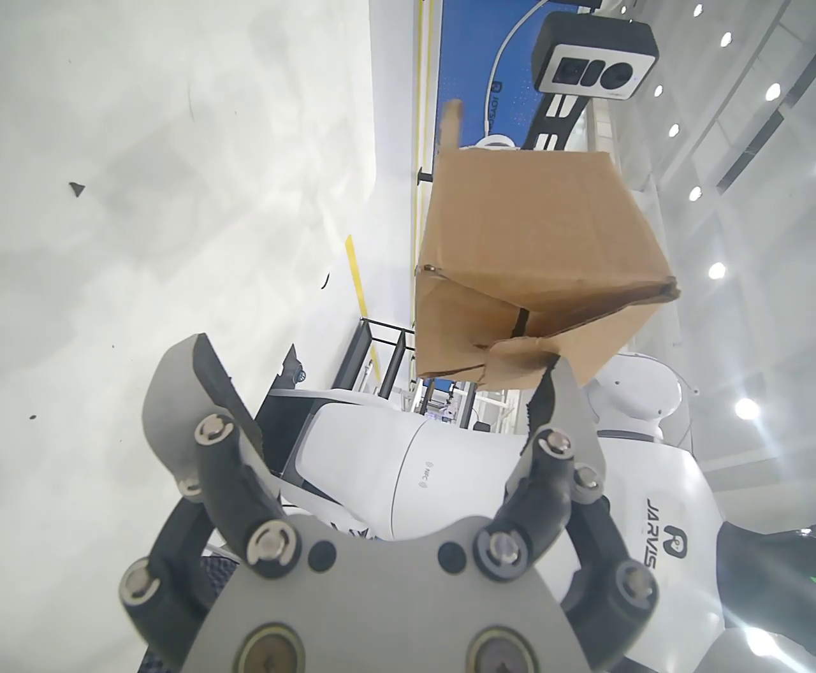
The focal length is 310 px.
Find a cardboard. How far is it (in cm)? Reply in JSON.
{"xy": [539, 255], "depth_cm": 10.2}
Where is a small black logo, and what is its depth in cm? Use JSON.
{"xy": [676, 545], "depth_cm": 30.8}
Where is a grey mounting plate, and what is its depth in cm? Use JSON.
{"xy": [384, 608], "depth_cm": 5.2}
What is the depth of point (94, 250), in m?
0.17
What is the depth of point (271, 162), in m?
0.30
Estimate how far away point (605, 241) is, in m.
0.10
